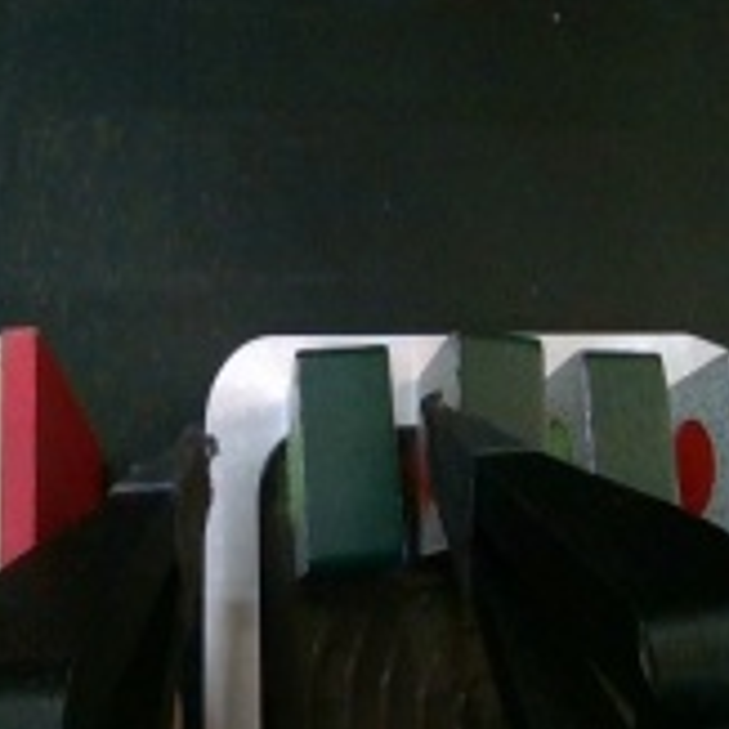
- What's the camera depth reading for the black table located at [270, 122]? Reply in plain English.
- About 24.2 centimetres.
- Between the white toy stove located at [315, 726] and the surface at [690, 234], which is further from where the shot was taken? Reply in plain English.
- the surface at [690, 234]
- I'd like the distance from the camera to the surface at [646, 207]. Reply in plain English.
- I'd estimate 25.9 centimetres.
